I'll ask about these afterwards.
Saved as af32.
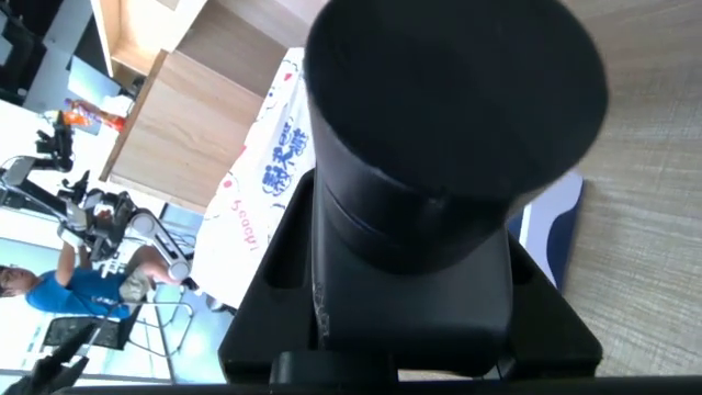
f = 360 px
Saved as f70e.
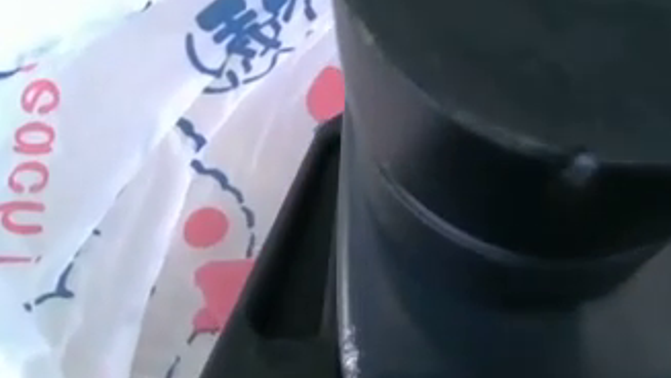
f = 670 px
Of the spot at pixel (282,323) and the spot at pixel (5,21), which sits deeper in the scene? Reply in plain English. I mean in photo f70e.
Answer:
Between the spot at pixel (282,323) and the spot at pixel (5,21), the one lying at greater depth is the spot at pixel (5,21).
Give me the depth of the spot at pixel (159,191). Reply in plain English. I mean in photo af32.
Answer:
Relative to the camera, the spot at pixel (159,191) sits at a depth of 0.83 m.
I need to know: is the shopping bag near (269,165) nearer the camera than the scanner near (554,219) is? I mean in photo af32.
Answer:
Nope
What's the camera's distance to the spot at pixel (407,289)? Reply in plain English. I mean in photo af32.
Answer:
The image puts the spot at pixel (407,289) at a depth of 0.07 m.
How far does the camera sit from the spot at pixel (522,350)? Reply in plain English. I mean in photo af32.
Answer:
The distance from the camera to the spot at pixel (522,350) is 0.07 m.
